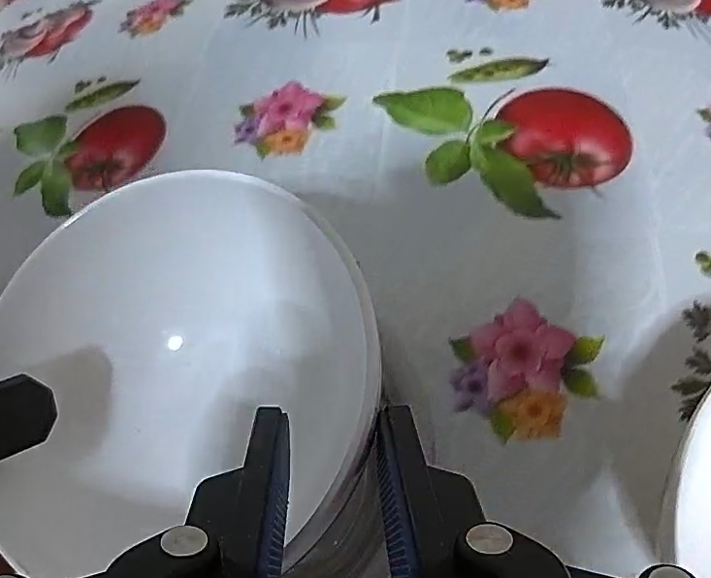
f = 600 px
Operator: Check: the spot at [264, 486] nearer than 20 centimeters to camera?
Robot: Yes
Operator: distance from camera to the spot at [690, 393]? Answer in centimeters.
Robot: 19.9 centimeters
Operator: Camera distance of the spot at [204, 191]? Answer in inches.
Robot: 6.0 inches
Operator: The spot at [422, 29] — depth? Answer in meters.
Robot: 0.325 meters
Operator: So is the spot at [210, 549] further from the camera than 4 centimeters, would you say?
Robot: Yes
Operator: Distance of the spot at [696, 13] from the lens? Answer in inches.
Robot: 11.8 inches
